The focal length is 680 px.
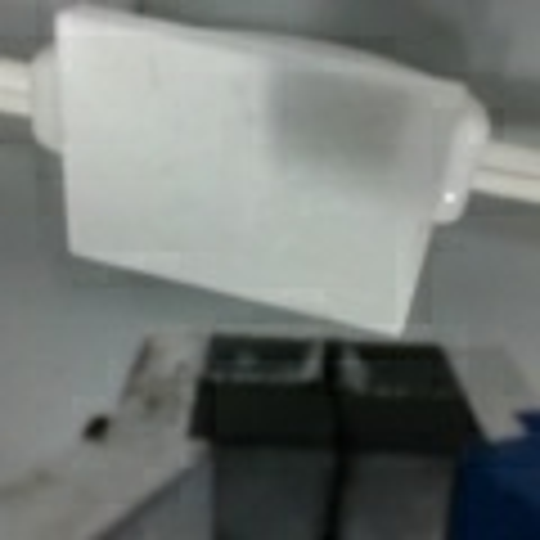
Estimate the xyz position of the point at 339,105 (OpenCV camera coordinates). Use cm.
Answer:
(0.5, -2.0, 7.2)

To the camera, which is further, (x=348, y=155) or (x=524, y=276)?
(x=524, y=276)

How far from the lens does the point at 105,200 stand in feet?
0.264

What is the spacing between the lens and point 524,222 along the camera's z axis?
108mm

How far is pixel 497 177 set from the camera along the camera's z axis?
9.2 cm

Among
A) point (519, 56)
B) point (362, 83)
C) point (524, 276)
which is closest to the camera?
point (362, 83)

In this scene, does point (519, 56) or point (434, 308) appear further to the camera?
point (434, 308)

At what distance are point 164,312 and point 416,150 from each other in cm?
6.2

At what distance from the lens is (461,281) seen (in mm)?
115

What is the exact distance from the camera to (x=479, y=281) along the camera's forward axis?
11.5 centimetres

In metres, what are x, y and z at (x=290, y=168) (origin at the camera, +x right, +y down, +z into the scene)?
(0.000, -0.014, 0.076)

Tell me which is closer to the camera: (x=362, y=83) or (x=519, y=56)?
(x=362, y=83)

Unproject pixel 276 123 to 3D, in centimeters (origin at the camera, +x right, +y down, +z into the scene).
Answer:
(-0.2, -1.8, 7.4)

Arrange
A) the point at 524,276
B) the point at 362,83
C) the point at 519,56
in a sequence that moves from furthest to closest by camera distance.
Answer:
the point at 524,276 > the point at 519,56 > the point at 362,83

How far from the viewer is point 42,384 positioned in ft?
0.427

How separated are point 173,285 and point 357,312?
4.4 cm

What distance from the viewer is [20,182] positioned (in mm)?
107

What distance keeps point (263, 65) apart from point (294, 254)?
0.022 metres

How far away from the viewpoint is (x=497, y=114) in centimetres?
9.7

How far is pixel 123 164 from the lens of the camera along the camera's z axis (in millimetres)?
78

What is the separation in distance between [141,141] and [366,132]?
0.081ft
